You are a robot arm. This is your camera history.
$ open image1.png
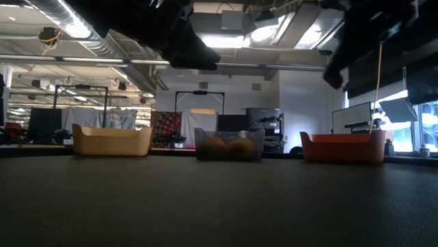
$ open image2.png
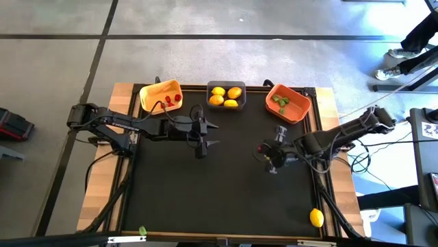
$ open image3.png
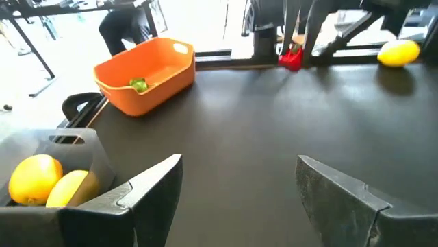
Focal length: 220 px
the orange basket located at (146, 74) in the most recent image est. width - 8.0 inches
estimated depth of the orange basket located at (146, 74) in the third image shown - 21.1 inches
